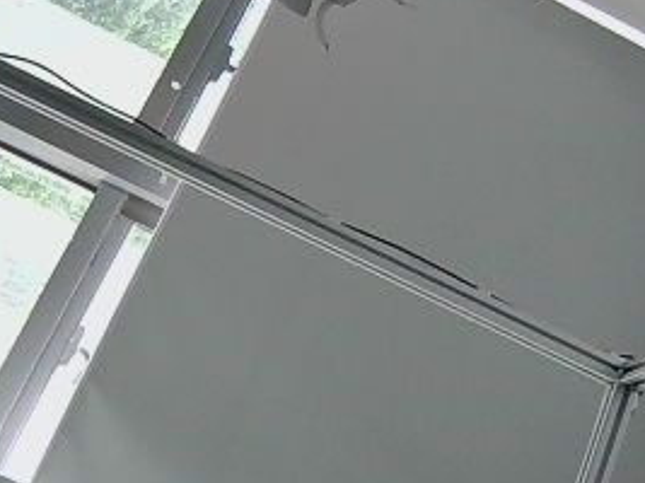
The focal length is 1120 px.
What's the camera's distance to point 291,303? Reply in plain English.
It's about 2.57 m away.
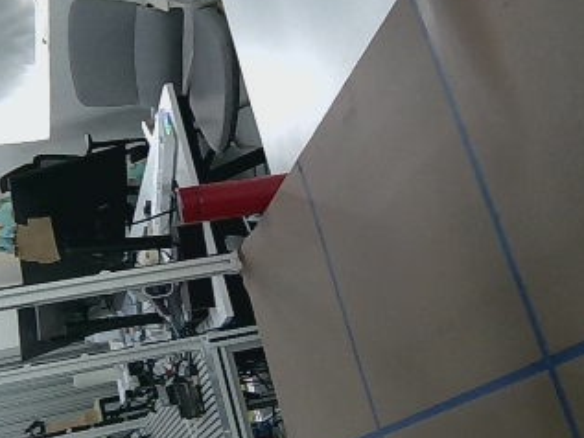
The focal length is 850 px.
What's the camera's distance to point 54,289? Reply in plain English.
It's about 1.45 m away.
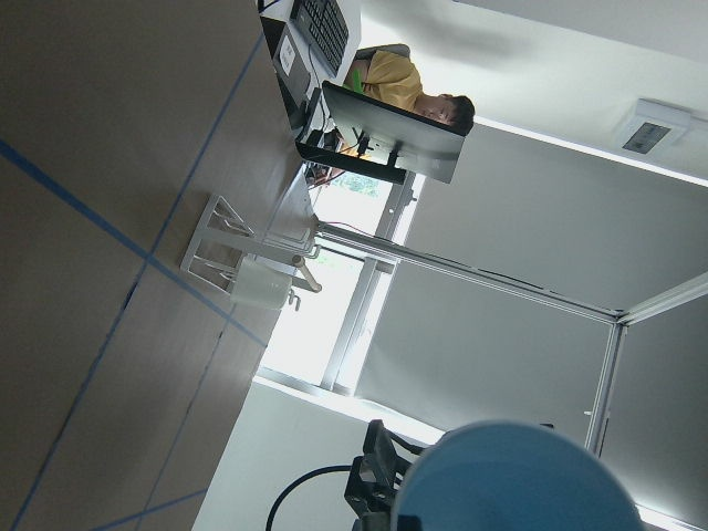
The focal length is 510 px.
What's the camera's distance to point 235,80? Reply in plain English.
It's about 0.77 m away.
